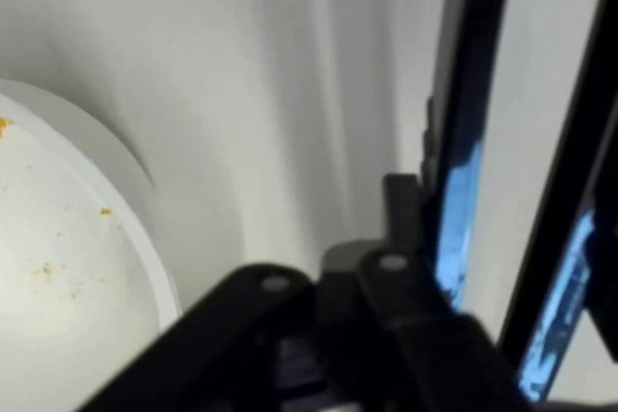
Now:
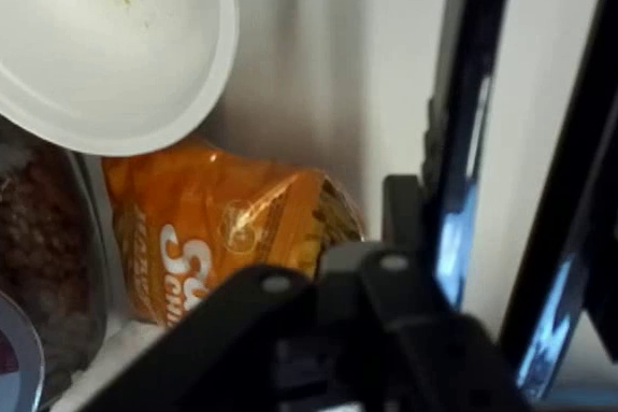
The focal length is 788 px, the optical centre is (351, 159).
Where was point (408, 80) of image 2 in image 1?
hidden
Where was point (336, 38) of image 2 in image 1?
hidden
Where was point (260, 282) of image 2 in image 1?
on the gripper
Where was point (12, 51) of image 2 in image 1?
out of view
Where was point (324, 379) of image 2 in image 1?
on the gripper
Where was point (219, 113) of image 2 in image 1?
hidden
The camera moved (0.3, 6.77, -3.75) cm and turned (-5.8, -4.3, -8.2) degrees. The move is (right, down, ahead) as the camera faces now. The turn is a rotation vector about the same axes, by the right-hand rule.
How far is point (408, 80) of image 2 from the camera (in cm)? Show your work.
Same point in image 1: hidden, so can't triangulate
Depth by eye ~ 32.7 cm
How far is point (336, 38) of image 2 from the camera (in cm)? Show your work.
Same point in image 1: hidden, so can't triangulate
Depth by eye ~ 32.9 cm
